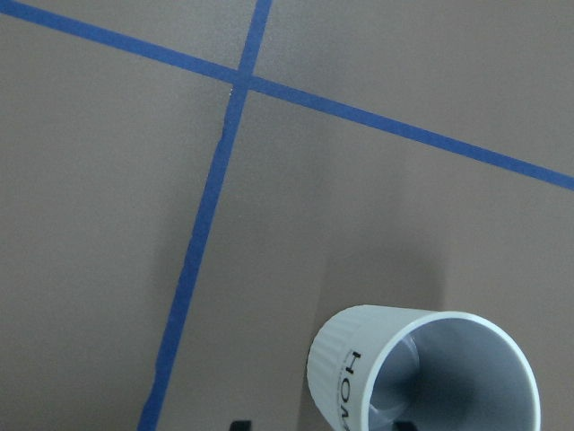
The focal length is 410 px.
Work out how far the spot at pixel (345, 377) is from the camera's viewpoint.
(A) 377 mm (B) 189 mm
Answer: (B) 189 mm
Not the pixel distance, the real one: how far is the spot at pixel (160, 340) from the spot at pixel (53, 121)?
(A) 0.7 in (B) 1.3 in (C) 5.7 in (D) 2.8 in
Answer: (C) 5.7 in
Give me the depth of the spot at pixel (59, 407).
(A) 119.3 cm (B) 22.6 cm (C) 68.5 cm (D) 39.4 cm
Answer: (B) 22.6 cm
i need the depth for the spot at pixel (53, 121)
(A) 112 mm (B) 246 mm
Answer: (B) 246 mm
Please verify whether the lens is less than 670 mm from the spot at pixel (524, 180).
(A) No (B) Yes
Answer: (B) Yes
